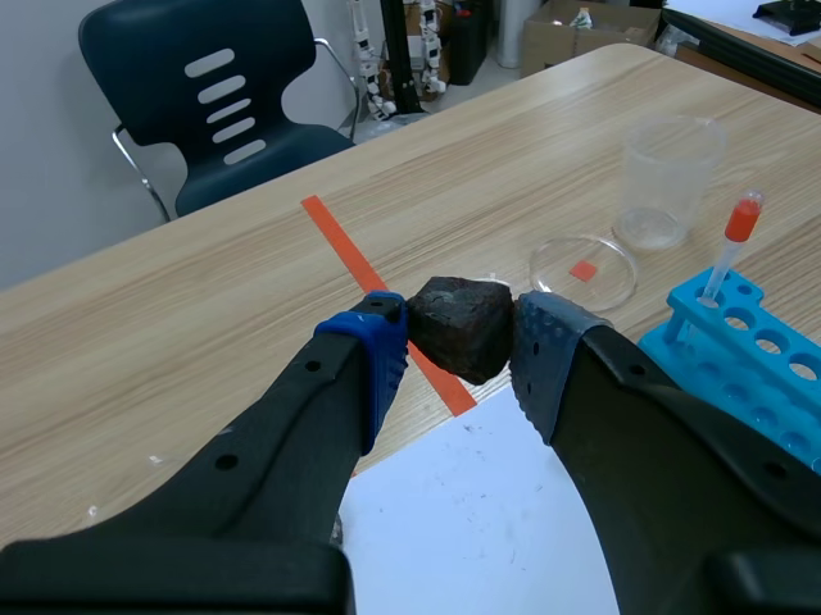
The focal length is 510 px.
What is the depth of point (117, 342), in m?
0.458
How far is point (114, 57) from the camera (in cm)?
87.7
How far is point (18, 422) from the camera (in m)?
0.412
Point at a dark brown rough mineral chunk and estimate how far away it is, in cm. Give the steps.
Location: (459, 319)
Opposite edges: (409, 327), (510, 333)
Span in the image = sqrt((510 - 409)**2 + (333 - 327)**2) = 101 px
Physical span ~ 2.8 cm
Depth = focal length * physical span / span in the image = 510 * 2.8 / 101 = 14.1 cm
